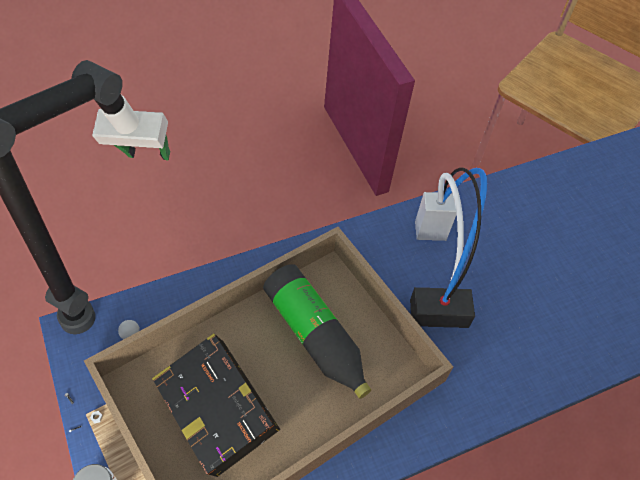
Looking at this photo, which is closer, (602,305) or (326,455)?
(326,455)

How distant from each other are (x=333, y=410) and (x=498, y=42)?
229.4 cm

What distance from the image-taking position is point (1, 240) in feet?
7.72

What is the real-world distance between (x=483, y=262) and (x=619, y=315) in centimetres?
31.9

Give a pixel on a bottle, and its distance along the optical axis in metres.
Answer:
(317,328), 1.354 metres

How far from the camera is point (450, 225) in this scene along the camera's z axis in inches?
60.89

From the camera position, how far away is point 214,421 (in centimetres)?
124.8

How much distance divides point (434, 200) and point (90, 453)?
0.88 metres

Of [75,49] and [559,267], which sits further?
[75,49]

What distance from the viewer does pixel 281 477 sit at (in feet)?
3.94

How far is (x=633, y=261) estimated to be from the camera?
1.60 m

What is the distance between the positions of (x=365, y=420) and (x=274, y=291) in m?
0.33

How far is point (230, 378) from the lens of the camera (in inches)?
50.22

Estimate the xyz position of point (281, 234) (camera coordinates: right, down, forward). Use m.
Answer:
(-0.139, -0.020, 2.439)

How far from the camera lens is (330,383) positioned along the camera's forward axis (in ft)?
4.53

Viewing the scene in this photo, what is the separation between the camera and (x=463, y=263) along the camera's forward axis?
1.35m

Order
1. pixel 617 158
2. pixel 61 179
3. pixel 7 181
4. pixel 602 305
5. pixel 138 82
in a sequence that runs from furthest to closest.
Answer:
pixel 138 82 > pixel 61 179 > pixel 617 158 > pixel 602 305 > pixel 7 181

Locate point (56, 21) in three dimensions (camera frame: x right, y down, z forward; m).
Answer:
(-1.170, -0.970, 3.002)
